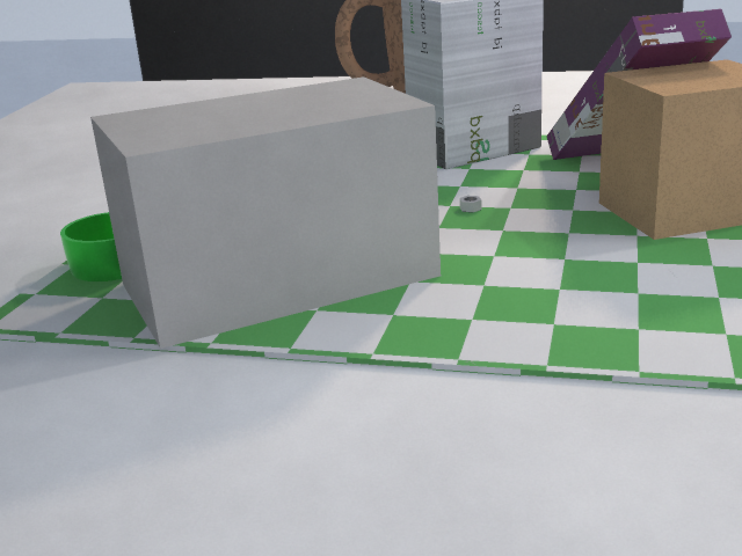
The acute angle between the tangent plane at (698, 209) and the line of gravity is 0°.
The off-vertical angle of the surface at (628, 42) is 0°.
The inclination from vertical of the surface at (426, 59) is 0°.
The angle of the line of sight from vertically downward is 66°.
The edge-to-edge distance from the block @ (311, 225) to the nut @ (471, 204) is 4.5 centimetres.
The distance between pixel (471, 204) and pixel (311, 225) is 11.9 centimetres.
